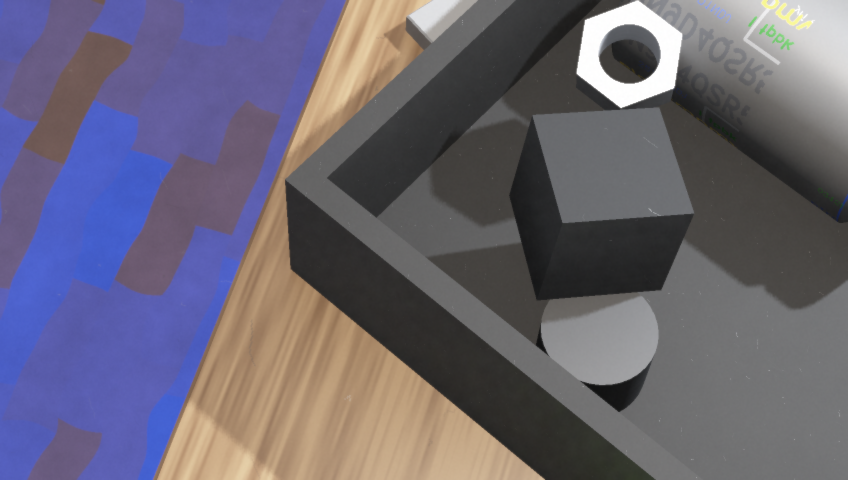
Operator: Distance between the cylinder near (602, 342) and the nut near (638, 30) please
Use a full sentence.
Robot: The distance separating the cylinder near (602, 342) and the nut near (638, 30) is roughly 13 cm.
Operator: In this picture, how far from the camera is the cube near (599, 203)? Use a full sentence.
Robot: From the lens, the cube near (599, 203) is about 66 cm away.
Operator: What's the distance from my viewpoint to the cylinder near (602, 342)? Use a full sentence.
Robot: The cylinder near (602, 342) lies at roughly 70 cm from the camera.
Operator: Camera-to-pixel (448, 217) range? Use a full sentence.
Robot: Relative to the camera, pixel (448, 217) sits at a depth of 76 cm.
Operator: Measure the cube near (599, 203) to pixel (801, 450), straight line. Use a full sentence.
Robot: distance from the cube near (599, 203) to pixel (801, 450) is roughly 14 cm
